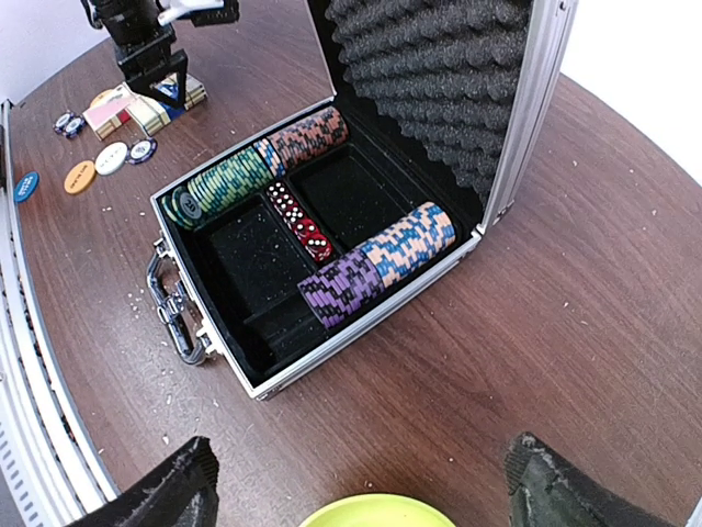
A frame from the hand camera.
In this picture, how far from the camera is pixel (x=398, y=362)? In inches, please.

10.6 inches

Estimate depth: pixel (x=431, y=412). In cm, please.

25.1 centimetres

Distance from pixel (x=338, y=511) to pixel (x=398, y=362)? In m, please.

0.117 metres

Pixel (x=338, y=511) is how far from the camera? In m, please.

0.191 metres

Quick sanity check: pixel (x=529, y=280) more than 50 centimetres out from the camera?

no

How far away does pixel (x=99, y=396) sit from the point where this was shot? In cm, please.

25.4 centimetres

